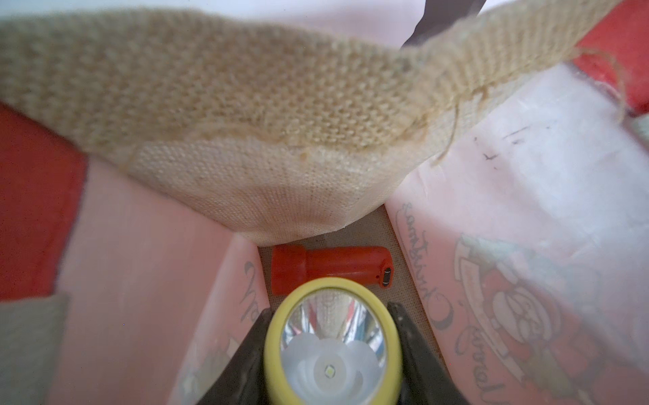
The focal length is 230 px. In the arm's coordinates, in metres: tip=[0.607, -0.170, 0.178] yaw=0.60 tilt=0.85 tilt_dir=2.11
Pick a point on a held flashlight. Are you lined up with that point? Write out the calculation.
Held flashlight: at (331, 353)
Going straight down, the gripper lands at: (327, 321)
Error right in the image ≈ 0.000 m
Error up in the image ≈ -0.006 m
Image right, in the arm's axes = (cos(yaw), sin(yaw)) = (cos(0.60), sin(0.60)) = (0.825, 0.565)
Image up, in the arm's axes = (-sin(yaw), cos(yaw)) = (-0.565, 0.825)
Move = error right × image right + error up × image up = 0.000 × (0.825, 0.565) + (-0.006) × (-0.565, 0.825) = (0.003, -0.005) m
Target = tip + move = (0.607, -0.170) + (0.003, -0.005) = (0.610, -0.175) m
Length of the move = √(0.003² + (-0.005)²) = 0.006 m
Lined up (within 0.02 m)? 0.006 < 0.02, so yes
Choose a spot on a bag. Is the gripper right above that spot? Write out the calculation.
Bag: at (246, 88)
Going straight down, the gripper lands at: (327, 321)
Error right in the image ≈ -0.021 m
Error up in the image ≈ 0.047 m
Image right, in the arm's axes = (cos(yaw), sin(yaw)) = (cos(0.60), sin(0.60)) = (0.825, 0.565)
Image up, in the arm's axes = (-sin(yaw), cos(yaw)) = (-0.565, 0.825)
Move = error right × image right + error up × image up = -0.021 × (0.825, 0.565) + 0.047 × (-0.565, 0.825) = (-0.044, 0.027) m
Target = tip + move = (0.607, -0.170) + (-0.044, 0.027) = (0.563, -0.143) m
Length of the move = √((-0.044)² + 0.027²) = 0.052 m
Lined up (within 0.02 m)? 0.052 ≥ 0.02, so no
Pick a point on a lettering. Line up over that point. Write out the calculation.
Lettering: at (416, 241)
Going straight down, the gripper lands at: (327, 321)
Error right in the image ≈ 0.101 m
Error up in the image ≈ 0.055 m
Image right, in the arm's axes = (cos(yaw), sin(yaw)) = (cos(0.60), sin(0.60)) = (0.825, 0.565)
Image up, in the arm's axes = (-sin(yaw), cos(yaw)) = (-0.565, 0.825)
Move = error right × image right + error up × image up = 0.101 × (0.825, 0.565) + 0.055 × (-0.565, 0.825) = (0.052, 0.102) m
Target = tip + move = (0.607, -0.170) + (0.052, 0.102) = (0.659, -0.068) m
Length of the move = √(0.052² + 0.102²) = 0.114 m
Lined up before the move (within 0.02 m)? 0.114 ≥ 0.02, so no
